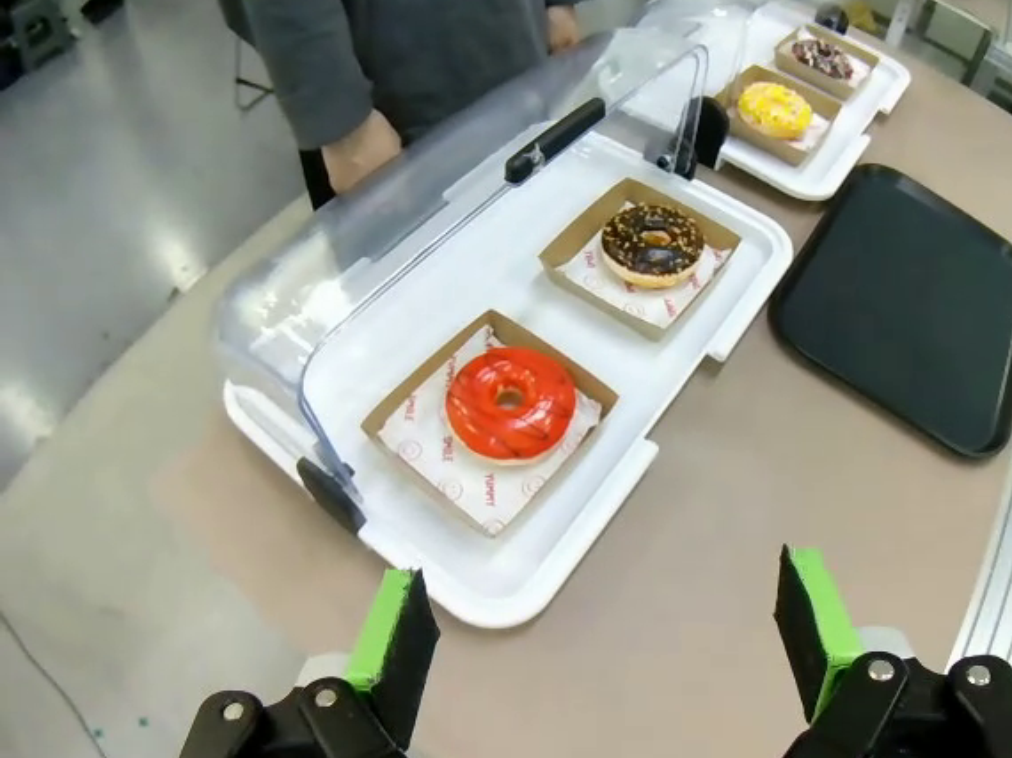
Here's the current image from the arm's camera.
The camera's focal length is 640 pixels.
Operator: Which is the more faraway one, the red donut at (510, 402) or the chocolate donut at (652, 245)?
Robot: The chocolate donut
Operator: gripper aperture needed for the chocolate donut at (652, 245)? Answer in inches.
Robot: 3.7 inches
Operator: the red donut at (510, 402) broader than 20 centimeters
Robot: No
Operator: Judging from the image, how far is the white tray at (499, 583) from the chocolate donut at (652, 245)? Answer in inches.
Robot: 12.6 inches
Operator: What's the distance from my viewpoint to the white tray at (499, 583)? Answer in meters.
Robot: 0.418 meters
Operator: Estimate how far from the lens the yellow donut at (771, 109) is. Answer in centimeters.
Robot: 69.4 centimeters
